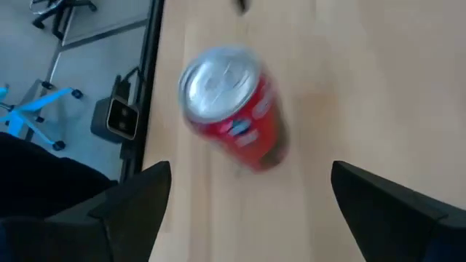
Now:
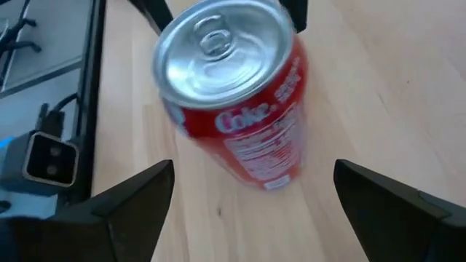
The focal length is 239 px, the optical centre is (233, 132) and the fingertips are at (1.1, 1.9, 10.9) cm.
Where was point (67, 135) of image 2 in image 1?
[131, 100]
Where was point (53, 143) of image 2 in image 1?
[123, 106]
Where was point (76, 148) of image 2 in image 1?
[137, 111]
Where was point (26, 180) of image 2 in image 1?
[107, 129]
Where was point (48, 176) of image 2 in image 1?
[120, 129]
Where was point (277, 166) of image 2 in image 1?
[265, 154]
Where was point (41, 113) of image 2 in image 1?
[116, 82]
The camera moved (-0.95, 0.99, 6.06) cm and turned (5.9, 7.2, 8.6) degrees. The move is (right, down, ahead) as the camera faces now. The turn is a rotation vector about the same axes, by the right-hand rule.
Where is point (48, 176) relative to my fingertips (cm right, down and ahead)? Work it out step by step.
Same point in image 1: (120, 129)
Lens distortion: small, but the parallax is too slight for a reliable depth
Estimated depth ≈ 19.3 cm
Right of the camera ≈ -15.1 cm
Down from the camera ≈ 3.6 cm
From the fingertips = (right, down, depth) − fingertips = (-15.1, 3.6, 19.3) − (1.1, 1.9, 10.9) = (-16.2, 1.7, 8.4) cm
Between the fingers? no
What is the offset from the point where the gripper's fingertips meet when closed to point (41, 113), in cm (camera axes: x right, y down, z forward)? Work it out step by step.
Same point in image 1: (116, 82)
Lens distortion: small
Corrected for the turn = (116, 82) rotated by (-5.9, -7.2, -8.6) degrees = (73, 126)
Parallax in x = 73 − 41 = 32 px
Pixels from centre = 73 − 233 = -160 px
Depth = (focal length × move right − pixels from centre × move ahead) / parallax = (239 × (-0.95) − (-160) × 6.06) / 32 = (-227.05 − (-969.6)) / 32 = 742.55 / 32 = 23.2 cm
Right of the camera ≈ -18.9 cm
Down from the camera ≈ -1.8 cm
From the fingertips = (right, down, depth) − fingertips = (-18.9, -1.8, 23.2) − (1.1, 1.9, 10.9) = (-20.0, -3.7, 12.3) cm
Between the fingers? no
